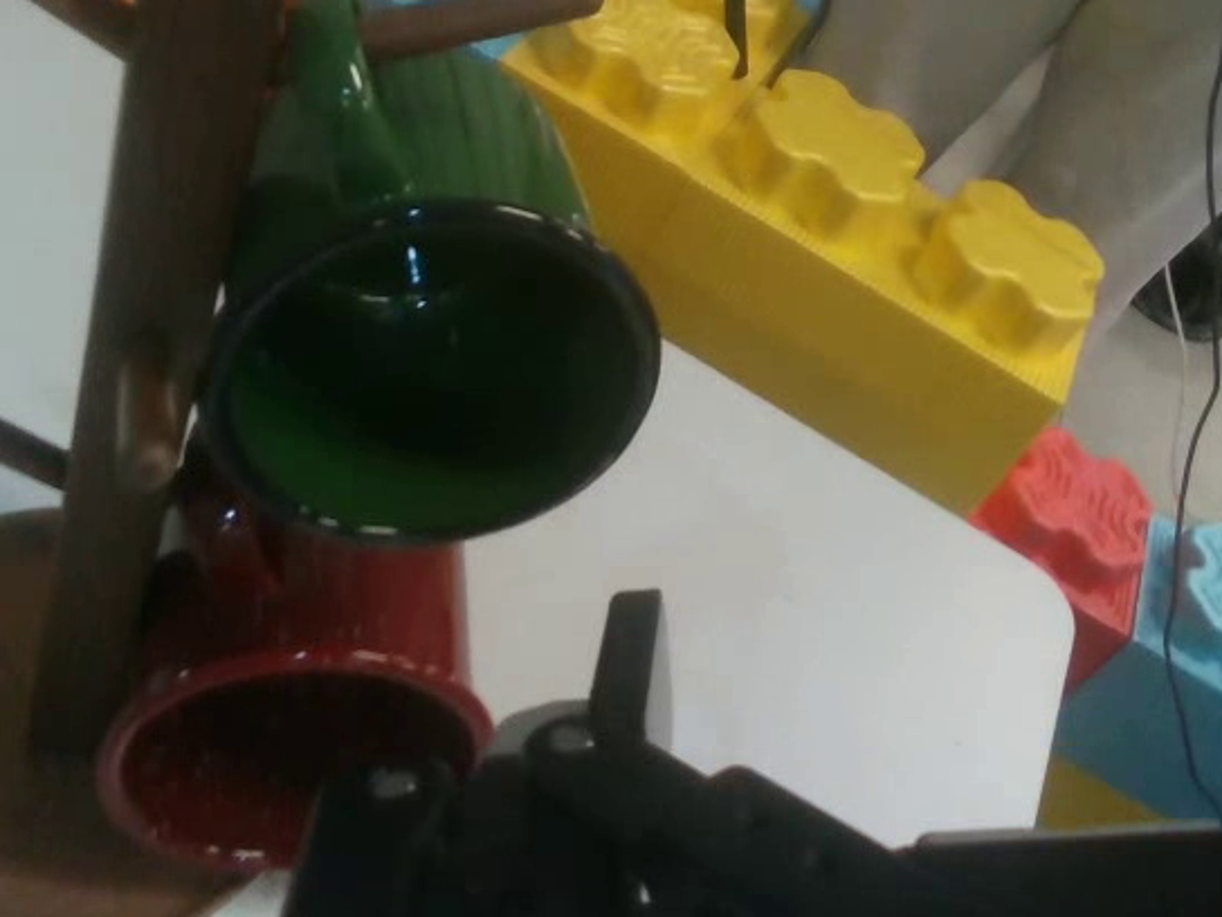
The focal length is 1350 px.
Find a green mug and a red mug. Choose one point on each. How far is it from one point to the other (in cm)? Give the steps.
Green mug: pixel (439, 353), depth ~ 33.0 cm
Red mug: pixel (304, 655), depth ~ 32.4 cm
Difference across the image ~ 7.8 cm
Depth difference = 33.0 - 32.4 = 0.6 cm
Total distance = sqrt(difference across the image**2 + depth difference**2) = sqrt(7.8**2 + 0.6**2) = 7.8 cm
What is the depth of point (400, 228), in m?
0.244
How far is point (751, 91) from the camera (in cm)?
101.4
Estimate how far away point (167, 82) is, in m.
0.239
